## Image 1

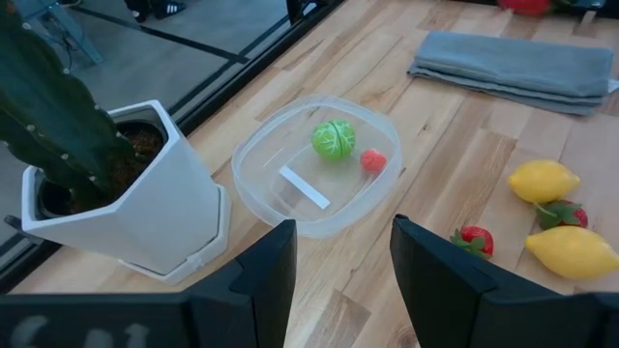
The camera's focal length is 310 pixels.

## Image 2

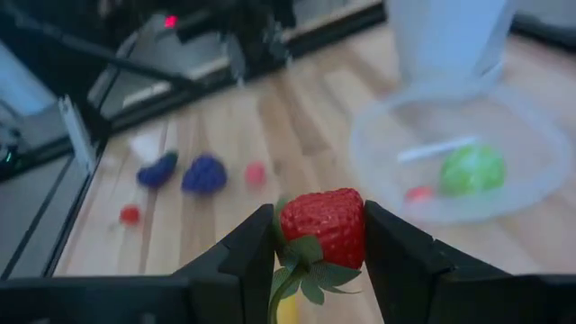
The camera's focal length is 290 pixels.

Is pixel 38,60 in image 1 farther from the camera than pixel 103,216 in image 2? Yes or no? No.
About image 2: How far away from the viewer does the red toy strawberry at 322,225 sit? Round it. Approx. 0.09 m.
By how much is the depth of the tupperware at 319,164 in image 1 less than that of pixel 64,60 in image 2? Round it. 0.13 m.
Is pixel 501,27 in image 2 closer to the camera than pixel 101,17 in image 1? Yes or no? Yes.
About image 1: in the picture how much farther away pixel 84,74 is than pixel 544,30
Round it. Approx. 2.11 m.
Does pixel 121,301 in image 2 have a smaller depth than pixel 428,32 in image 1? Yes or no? Yes.
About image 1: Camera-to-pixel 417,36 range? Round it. Approx. 0.53 m.
